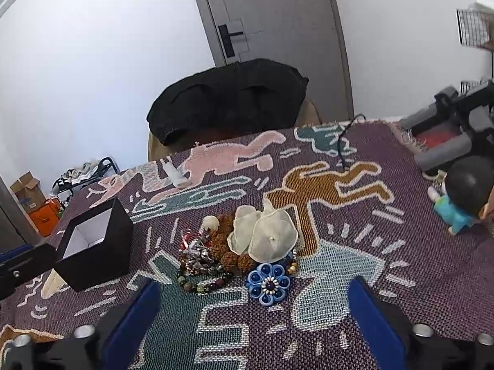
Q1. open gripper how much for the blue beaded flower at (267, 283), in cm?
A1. ~4 cm

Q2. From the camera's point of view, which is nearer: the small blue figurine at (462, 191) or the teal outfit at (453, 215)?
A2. the small blue figurine

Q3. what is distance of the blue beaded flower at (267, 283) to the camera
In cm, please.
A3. ~22 cm

